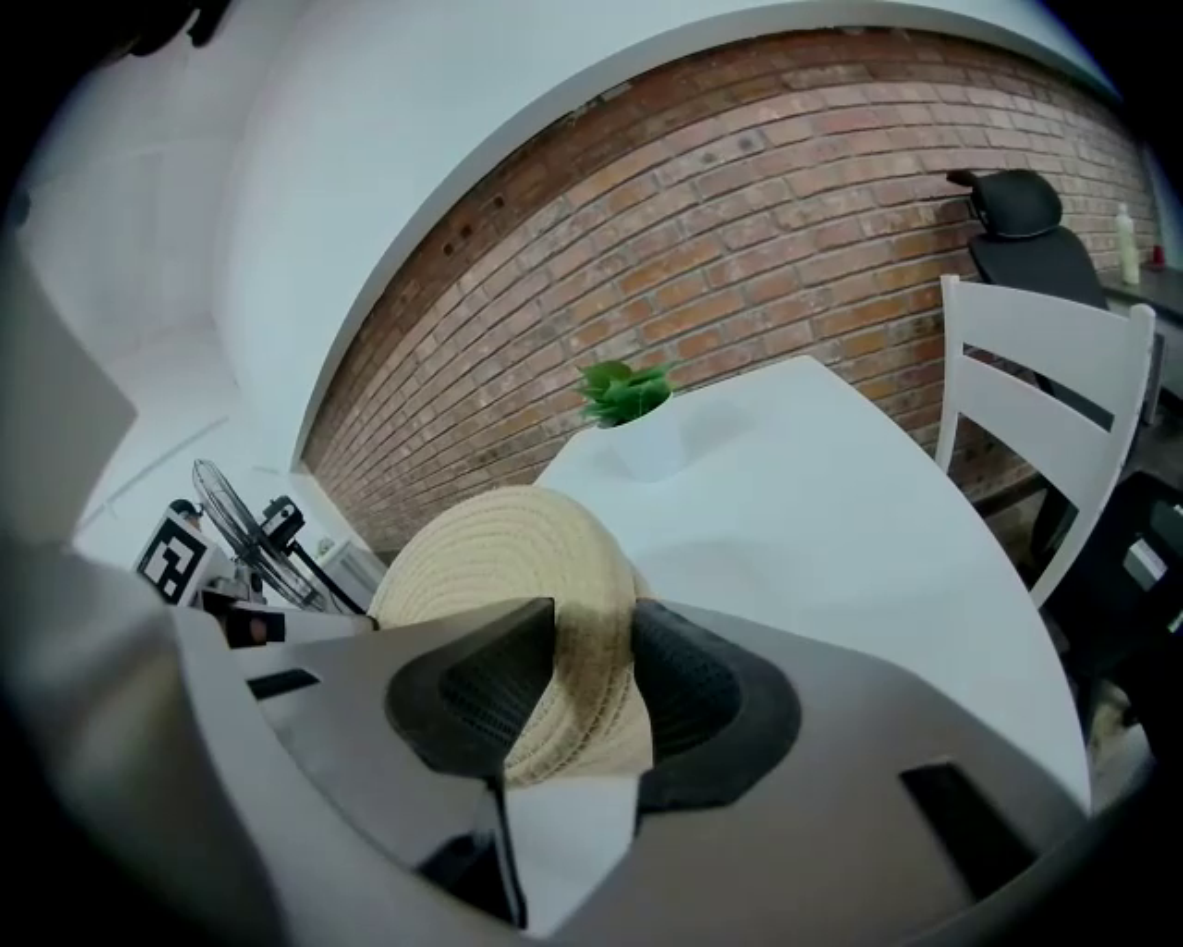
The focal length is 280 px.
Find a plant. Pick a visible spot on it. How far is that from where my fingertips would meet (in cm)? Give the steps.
Where the fingertips would meet: at (576, 599), depth ≈ 10.7 cm
Plant: at (618, 393), depth ≈ 32.6 cm
Ahead = object depth − fingertip depth = 32.6 − 10.7 = 21.9 cm
Right of the fingertips ≈ 3.7 cm
Down from the fingertips ≈ -14.2 cm
Total distance = √(ahead² + right² + down²) = √(21.9² + 3.7² + (-14.2)²) = 26.4 cm
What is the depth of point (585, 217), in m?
0.49
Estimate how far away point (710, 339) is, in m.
0.56
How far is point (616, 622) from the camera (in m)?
0.10
